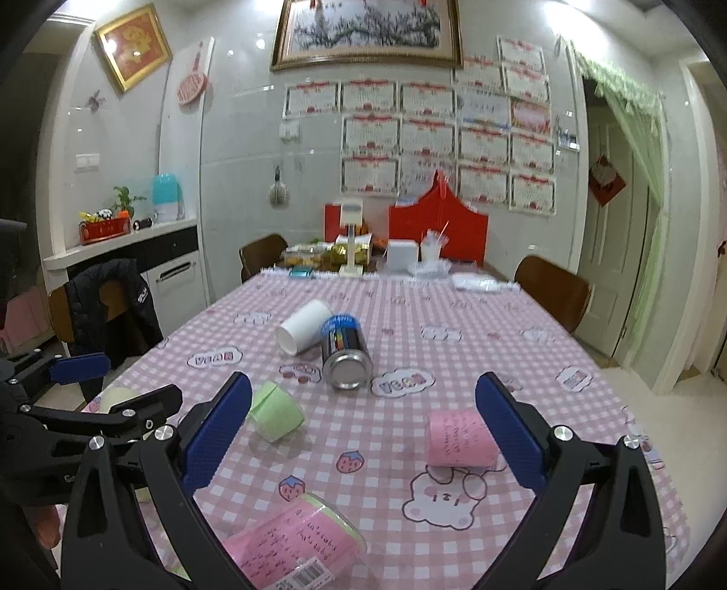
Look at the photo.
(1) What distance is the green cup at [275, 411] from the camera at?
Solution: Approx. 25.6 cm.
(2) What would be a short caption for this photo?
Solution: A gripper over a checked dining table
(3) Depth-wise, the white paper cup at [303, 325] or pixel [362, 96]: which comes first?
Solution: The white paper cup at [303, 325].
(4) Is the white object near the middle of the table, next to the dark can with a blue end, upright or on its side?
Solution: On its side
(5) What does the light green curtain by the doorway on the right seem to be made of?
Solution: It seems to be made of thin, sheer fabric.
(6) Kindly provide the distance between the green cup at [275, 411] and the white stand at [351, 241].
Solution: Approx. 64.9 cm.
